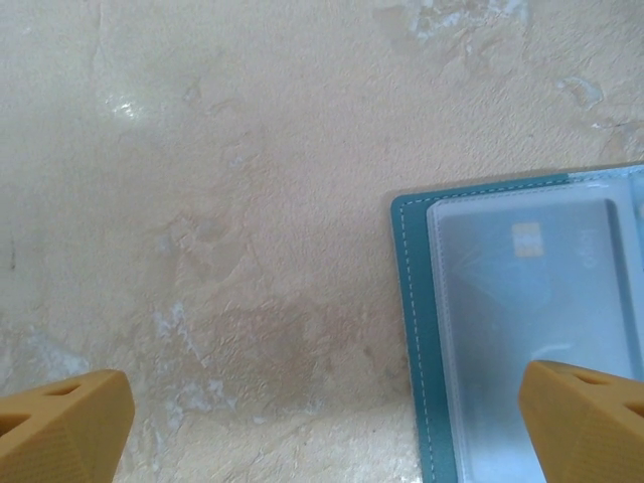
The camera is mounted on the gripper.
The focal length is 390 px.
Work out how far pixel (180, 370) is from the camera's viewpoint. (Unit: cm)

approximately 15.2 centimetres

Does pixel (499, 183) appear closer to the camera than pixel (204, 62) in this picture?

yes

Find the depth of pixel (240, 164). (Unit: cm)

approximately 15.4 centimetres

Estimate the distance between the camera and pixel (319, 373). (Unit: cm)

approximately 14.2 centimetres

If I'm looking through this camera, how far away is pixel (505, 25)? (Unit: cm)

approximately 14.0 centimetres

i need the depth for pixel (184, 140)
(Unit: cm)

approximately 16.0 centimetres

